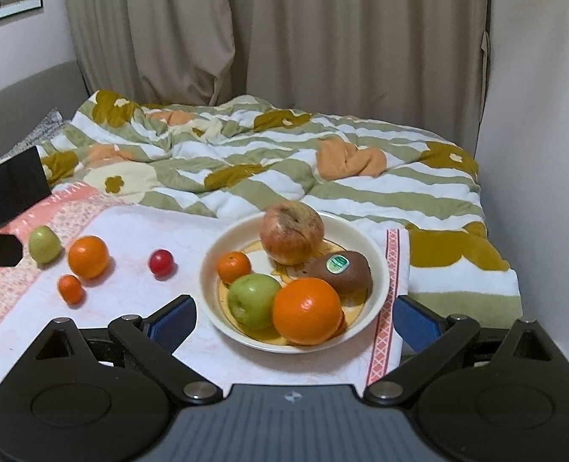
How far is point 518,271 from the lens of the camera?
0.719 m

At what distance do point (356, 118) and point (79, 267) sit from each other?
1.193m

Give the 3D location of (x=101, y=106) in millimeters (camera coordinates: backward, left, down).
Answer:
(-1126, 790, -529)

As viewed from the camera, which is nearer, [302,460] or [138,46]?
[302,460]

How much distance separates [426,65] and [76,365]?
4.878ft

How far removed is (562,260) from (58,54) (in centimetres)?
234.6

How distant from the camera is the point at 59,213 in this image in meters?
0.479

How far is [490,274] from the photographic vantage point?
440 millimetres

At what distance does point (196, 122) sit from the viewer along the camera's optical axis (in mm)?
1177

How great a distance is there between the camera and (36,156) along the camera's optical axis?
842 mm

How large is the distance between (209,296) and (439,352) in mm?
270

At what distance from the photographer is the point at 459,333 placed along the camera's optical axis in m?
0.077

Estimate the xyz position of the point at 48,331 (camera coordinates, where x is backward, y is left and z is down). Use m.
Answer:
(-0.072, 0.070, 0.030)

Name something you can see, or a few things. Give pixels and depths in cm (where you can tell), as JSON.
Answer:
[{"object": "green apple", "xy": [254, 301], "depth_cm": 27.3}, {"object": "small tangerine", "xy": [233, 266], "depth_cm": 32.9}, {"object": "white wall", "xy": [562, 132]}, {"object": "green fruit", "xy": [45, 243], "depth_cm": 36.0}, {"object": "red apple", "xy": [291, 232], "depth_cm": 32.7}, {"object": "red cherry tomato", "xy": [160, 261], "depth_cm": 35.5}]

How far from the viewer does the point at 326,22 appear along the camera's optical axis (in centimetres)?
114.6

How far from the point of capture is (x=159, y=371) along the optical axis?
64 mm

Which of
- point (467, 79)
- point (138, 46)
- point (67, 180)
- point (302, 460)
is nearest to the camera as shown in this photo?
point (302, 460)

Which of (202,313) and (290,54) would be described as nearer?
(202,313)
